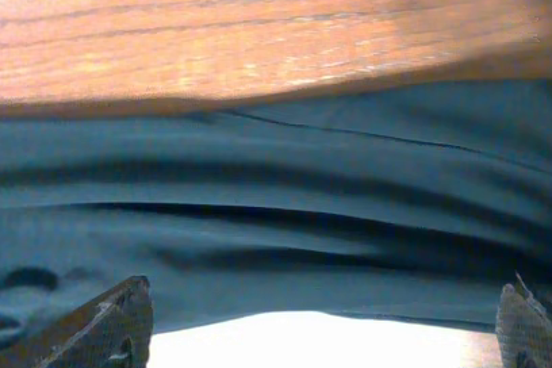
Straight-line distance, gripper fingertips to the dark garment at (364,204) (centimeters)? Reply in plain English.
10.1 cm, roughly.
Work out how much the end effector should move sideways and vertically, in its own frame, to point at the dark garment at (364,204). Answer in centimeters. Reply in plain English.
Go 1.6 cm right and 3.0 cm down.
